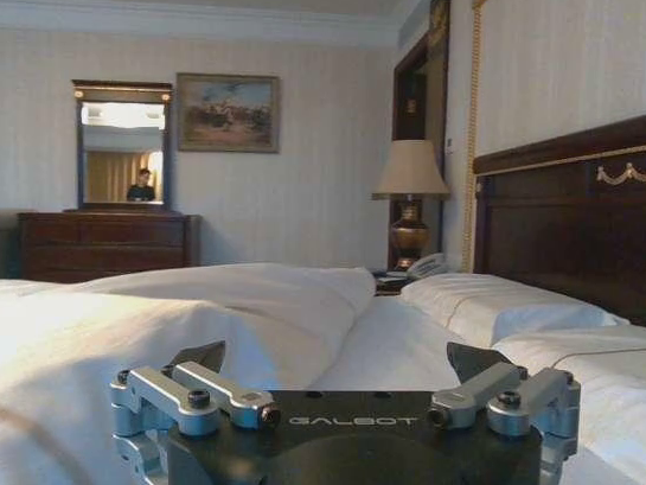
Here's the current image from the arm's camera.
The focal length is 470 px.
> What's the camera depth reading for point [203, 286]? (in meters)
0.83 meters.
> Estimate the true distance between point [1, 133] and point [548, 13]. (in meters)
3.67 meters.
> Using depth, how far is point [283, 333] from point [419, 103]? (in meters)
3.07 meters.
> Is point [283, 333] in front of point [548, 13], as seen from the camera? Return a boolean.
True
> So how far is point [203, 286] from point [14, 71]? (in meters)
3.57 meters.
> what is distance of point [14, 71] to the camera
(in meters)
3.39 meters.
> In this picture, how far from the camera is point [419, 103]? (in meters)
3.57 meters.
